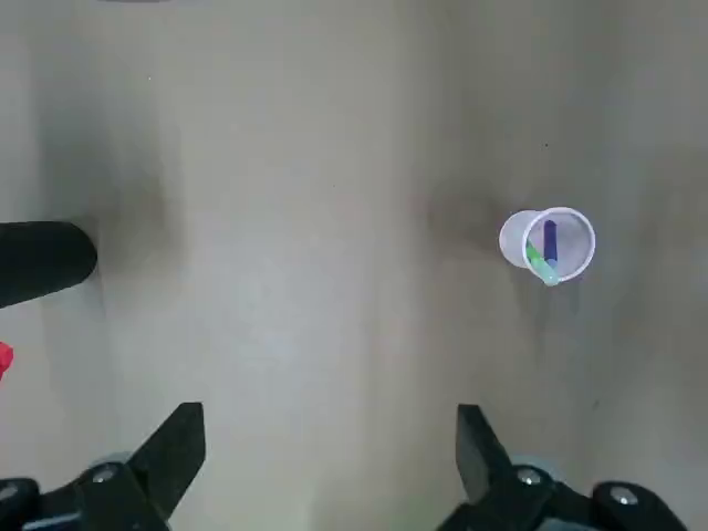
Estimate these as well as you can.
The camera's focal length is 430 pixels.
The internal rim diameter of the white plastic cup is 8.0 centimetres.
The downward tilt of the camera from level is 82°.
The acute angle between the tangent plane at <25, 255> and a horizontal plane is 87°.
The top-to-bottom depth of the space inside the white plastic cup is 8.5 centimetres.
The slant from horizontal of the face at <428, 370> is 0°.
